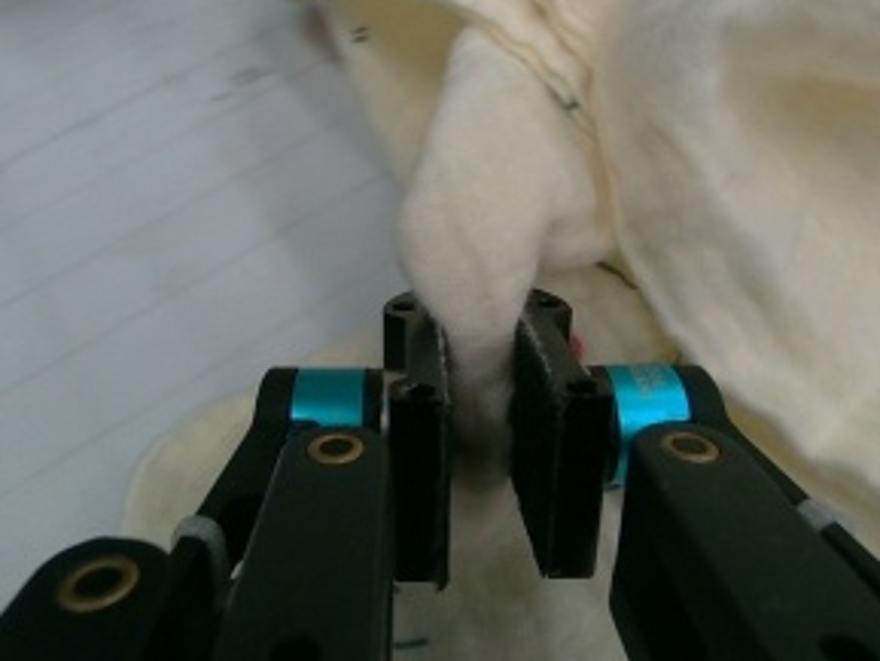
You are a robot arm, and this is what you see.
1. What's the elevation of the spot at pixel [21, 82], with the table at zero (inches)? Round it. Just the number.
0
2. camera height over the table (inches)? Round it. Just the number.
4
